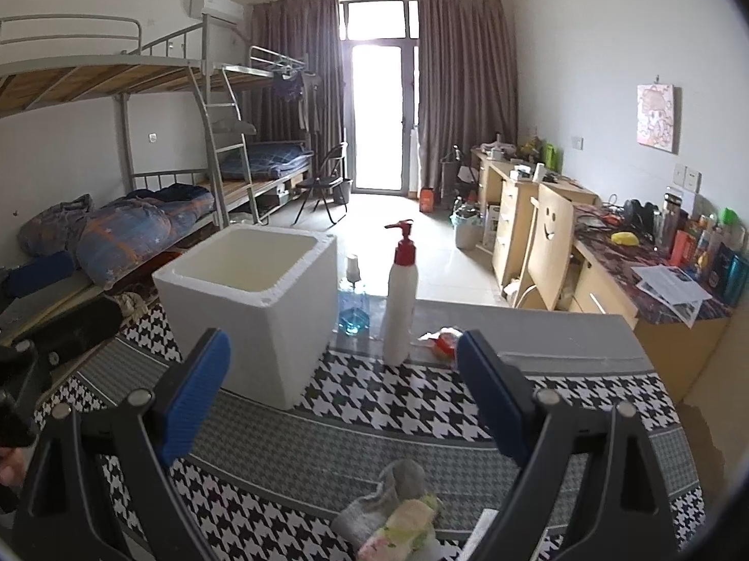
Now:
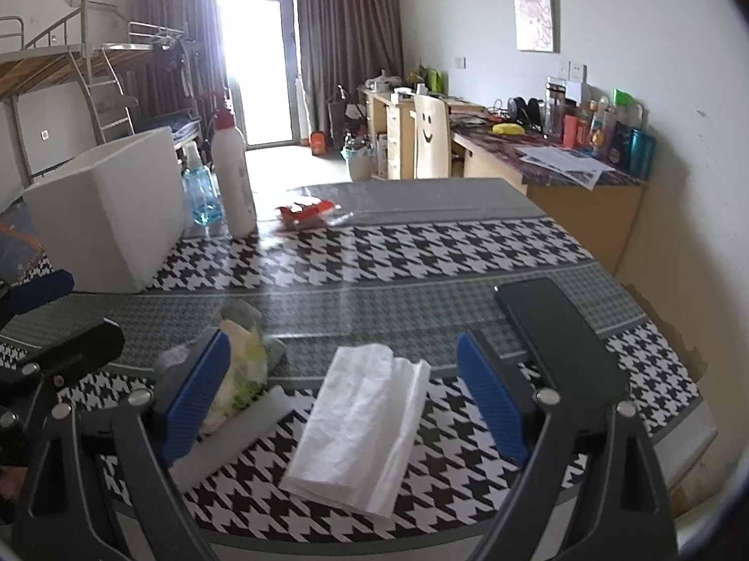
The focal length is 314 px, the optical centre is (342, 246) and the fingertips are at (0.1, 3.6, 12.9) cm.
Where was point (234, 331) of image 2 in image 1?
[421, 510]
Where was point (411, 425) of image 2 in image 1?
out of view
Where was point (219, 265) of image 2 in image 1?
[375, 397]
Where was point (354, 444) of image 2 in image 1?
out of view
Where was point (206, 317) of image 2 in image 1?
[366, 460]
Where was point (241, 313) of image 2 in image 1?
[412, 475]
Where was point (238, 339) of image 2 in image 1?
[423, 516]
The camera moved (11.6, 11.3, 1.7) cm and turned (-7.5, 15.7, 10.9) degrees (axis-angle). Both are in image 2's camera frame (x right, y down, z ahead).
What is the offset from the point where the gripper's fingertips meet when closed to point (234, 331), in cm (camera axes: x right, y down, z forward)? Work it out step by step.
Same point in image 1: (421, 510)
Lens distortion: too large to triangulate
Depth ≈ 19.5 cm
Right of the camera ≈ -7.2 cm
Down from the camera ≈ 5.7 cm
From the fingertips = (right, down, depth) - fingertips = (-7.2, 5.7, 19.5) - (0.1, 3.6, 12.9) = (-7.3, 2.1, 6.6) cm
Is that point where the fingertips would close? no
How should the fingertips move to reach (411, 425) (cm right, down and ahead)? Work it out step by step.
Same point in image 1: out of view, so can't triangulate
Depth ≈ 16.7 cm
Right of the camera ≈ 4.2 cm
Down from the camera ≈ 11.0 cm
From the fingertips = (right, down, depth) - fingertips = (4.2, 11.0, 16.7) - (0.1, 3.6, 12.9) = (4.1, 7.4, 3.8) cm
Is that point where the fingertips would close? no
